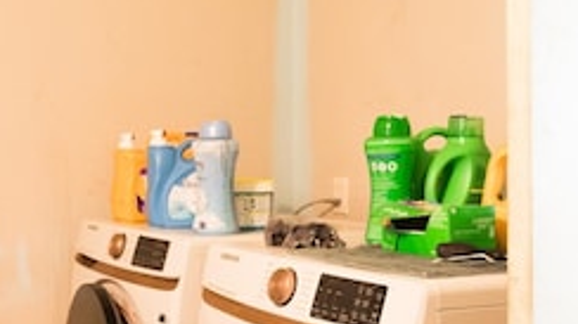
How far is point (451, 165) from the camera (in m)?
1.944
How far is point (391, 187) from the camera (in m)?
2.010
